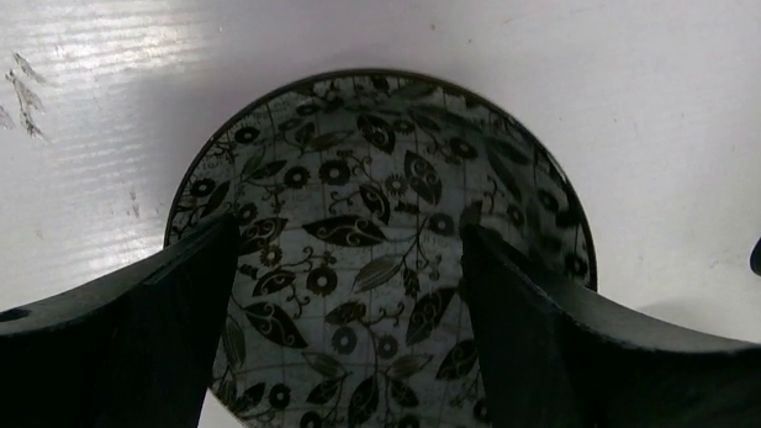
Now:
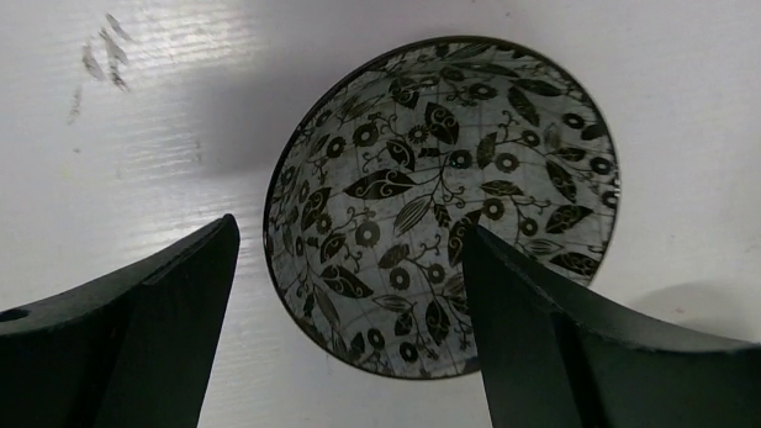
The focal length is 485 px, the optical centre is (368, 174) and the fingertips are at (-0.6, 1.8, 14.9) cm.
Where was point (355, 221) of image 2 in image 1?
[311, 263]
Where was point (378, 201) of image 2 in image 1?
[341, 248]
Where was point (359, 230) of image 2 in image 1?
[313, 273]
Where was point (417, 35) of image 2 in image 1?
[367, 59]
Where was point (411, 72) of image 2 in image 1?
[370, 108]
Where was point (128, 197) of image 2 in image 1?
[53, 260]
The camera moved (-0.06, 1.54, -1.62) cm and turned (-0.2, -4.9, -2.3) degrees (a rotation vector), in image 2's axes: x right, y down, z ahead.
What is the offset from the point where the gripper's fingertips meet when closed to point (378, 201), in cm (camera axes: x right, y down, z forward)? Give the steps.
Same point in image 1: (341, 248)
Lens distortion: small
With the camera's turn undone = (341, 248) rotated by (0.2, 4.9, 2.3) degrees = (380, 246)
Disparity in y = 246 - 201 = 45 px
Pixels from centre = 246 - 174 = 72 px
Depth = (focal length × move down - pixels from centre × move ahead) / disparity = (485 × 1.54 - 72 × (-1.62)) / 45 = (746.9 - (-116.64)) / 45 = 863.54 / 45 = 19.2 cm
Right of the camera = (x - centre x) × depth / focal length = (378 - 368) × 19.2 / 485 = 0.4 cm
Down from the camera = (y - centre y) × depth / focal length = (201 - 174) × 19.2 / 485 = 1.1 cm
Offset = (right, down, depth) - fingertips = (0.4, 1.1, 19.2) - (-0.6, 1.8, 14.9) = (1.0, -0.7, 4.3) cm
Between the fingers? no
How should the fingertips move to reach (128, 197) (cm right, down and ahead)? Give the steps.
Same point in image 1: (53, 260)
Lens distortion: small
With the camera's turn undone = (53, 260) rotated by (0.2, 4.9, 2.3) degrees = (106, 243)
Disparity in y = 243 - 197 = 46 px
Pixels from centre = 243 - 174 = 69 px
Depth = (focal length × move down - pixels from centre × move ahead) / disparity = (485 × 1.54 - 69 × (-1.62)) / 46 = (746.9 - (-111.78)) / 46 = 858.68 / 46 = 18.7 cm
Right of the camera = (x - centre x) × depth / focal length = (128 - 368) × 18.7 / 485 = -9.3 cm
Down from the camera = (y - centre y) × depth / focal length = (197 - 174) × 18.7 / 485 = 0.9 cm
Offset = (right, down, depth) - fingertips = (-9.3, 0.9, 18.7) - (-0.6, 1.8, 14.9) = (-8.7, -0.9, 3.8) cm
Between the fingers? no
